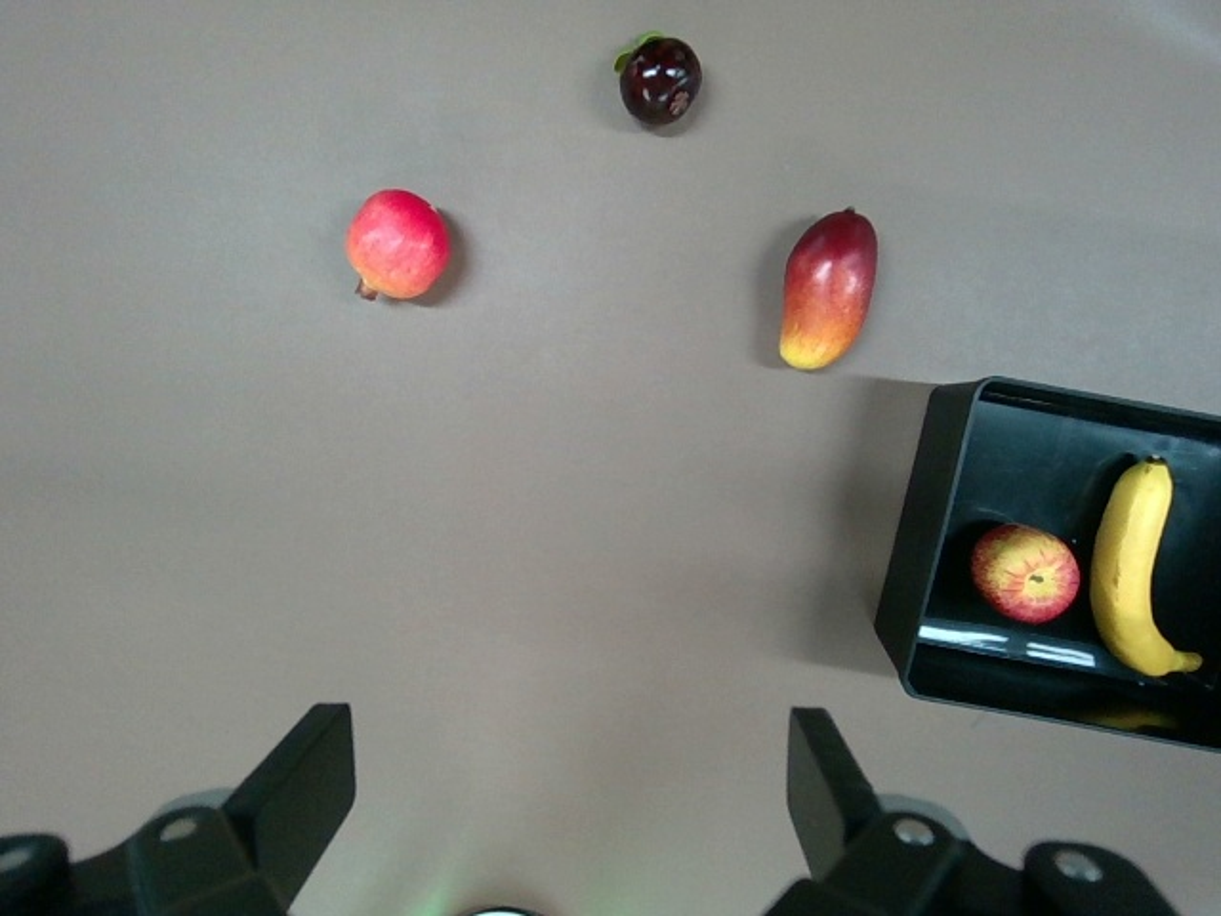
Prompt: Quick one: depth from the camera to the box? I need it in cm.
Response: The box sits about 58.1 cm away.

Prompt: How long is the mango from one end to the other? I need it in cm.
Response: It's 11.6 cm long.

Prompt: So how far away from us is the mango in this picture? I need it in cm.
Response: That's 54.6 cm.

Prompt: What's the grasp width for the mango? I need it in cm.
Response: I'd say 6.3 cm.

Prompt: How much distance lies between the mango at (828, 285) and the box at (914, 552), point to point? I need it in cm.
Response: Somewhere around 21.9 cm.

